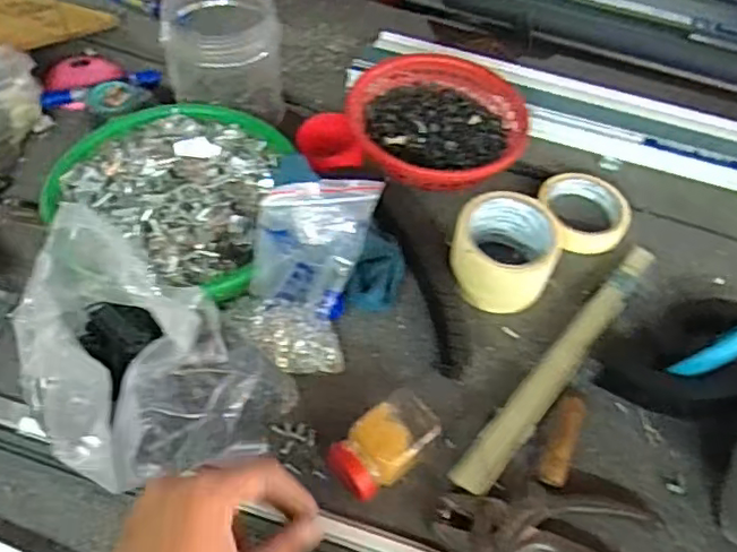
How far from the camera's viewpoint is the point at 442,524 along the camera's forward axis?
0.512m

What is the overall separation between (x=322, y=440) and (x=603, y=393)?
0.266m

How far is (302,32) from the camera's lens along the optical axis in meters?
0.915

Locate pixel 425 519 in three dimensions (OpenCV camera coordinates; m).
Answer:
(0.045, 0.196, 0.525)

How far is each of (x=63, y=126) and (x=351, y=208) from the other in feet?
1.356

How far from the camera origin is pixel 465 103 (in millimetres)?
777

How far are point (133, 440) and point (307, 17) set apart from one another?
711mm

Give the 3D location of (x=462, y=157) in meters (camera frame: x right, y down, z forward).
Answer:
(0.103, -0.129, 0.714)

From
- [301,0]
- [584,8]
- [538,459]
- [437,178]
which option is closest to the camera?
[538,459]

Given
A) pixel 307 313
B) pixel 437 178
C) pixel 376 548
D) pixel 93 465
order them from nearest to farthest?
pixel 93 465 → pixel 376 548 → pixel 307 313 → pixel 437 178

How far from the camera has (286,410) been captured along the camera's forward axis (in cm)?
57.1

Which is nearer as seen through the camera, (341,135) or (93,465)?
(93,465)

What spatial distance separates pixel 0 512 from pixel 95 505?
7.2 centimetres

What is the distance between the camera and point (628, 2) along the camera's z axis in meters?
1.568

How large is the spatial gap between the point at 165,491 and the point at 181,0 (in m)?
0.519

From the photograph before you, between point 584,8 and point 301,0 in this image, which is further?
point 584,8

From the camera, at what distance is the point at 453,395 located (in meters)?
0.606

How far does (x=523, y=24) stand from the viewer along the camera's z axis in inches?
64.75

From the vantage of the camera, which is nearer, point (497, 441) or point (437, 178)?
point (497, 441)

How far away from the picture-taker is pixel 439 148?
730 millimetres

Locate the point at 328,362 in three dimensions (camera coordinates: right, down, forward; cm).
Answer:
(-3.6, 7.9, 60.0)

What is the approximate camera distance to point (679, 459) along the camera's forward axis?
0.570 m

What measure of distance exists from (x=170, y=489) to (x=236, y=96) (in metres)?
0.455
